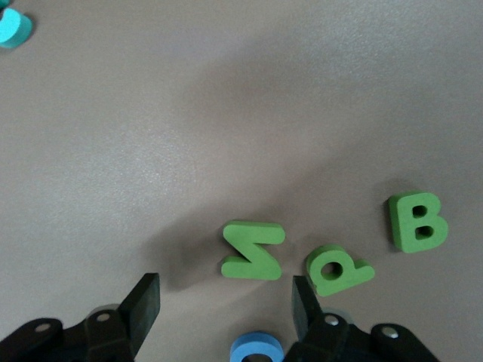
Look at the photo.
1. Give the horizontal offset in the image from the fingertips to the green letter located at (244, 235). Report lengths in cm. A rough figure will do. Spell it out.
Right one centimetre.
